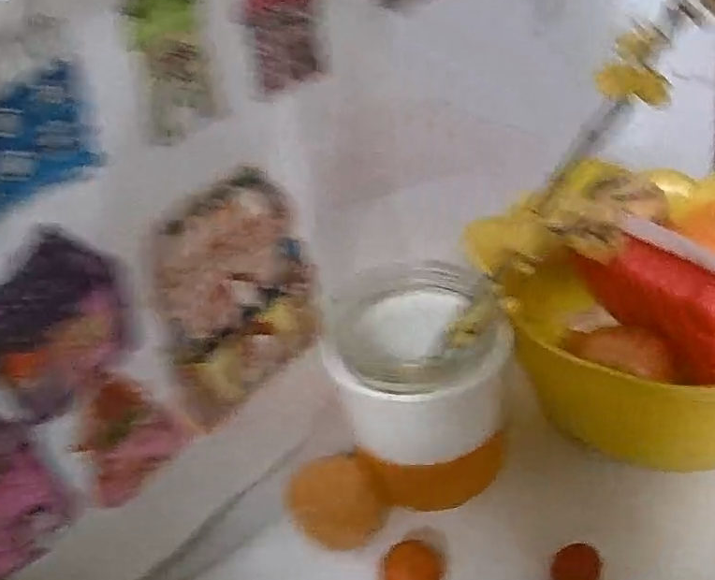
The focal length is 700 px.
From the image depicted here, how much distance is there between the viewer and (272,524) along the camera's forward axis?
353 mm

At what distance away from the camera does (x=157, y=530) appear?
29.8 centimetres

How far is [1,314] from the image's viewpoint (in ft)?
0.731

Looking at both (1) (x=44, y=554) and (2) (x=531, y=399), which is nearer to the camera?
(1) (x=44, y=554)

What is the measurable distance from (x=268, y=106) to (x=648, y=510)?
0.266m

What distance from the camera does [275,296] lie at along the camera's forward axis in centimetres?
31.4

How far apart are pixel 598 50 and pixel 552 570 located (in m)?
0.317

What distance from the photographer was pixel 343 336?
32.1cm

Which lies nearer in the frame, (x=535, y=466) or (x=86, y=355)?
(x=86, y=355)

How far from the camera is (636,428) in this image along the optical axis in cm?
30.4

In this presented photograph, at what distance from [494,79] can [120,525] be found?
0.955ft

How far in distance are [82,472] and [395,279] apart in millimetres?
169

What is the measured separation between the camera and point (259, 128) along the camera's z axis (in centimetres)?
28.3

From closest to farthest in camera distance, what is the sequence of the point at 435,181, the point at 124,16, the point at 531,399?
the point at 124,16 → the point at 435,181 → the point at 531,399

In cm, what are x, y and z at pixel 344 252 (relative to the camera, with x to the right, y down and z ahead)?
(-0.6, -1.8, 33.4)

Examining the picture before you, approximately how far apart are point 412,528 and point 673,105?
328 mm

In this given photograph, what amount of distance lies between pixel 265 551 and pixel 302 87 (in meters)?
0.228

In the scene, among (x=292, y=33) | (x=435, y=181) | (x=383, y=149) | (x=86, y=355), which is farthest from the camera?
(x=435, y=181)

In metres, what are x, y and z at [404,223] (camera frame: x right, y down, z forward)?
(0.024, -0.034, 0.355)

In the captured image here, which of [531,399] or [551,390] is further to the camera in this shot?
[531,399]

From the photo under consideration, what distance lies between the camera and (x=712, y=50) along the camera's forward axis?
392mm

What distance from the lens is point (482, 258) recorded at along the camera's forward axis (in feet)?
1.201

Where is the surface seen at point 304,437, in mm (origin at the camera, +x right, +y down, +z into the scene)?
(-27, 75, 354)
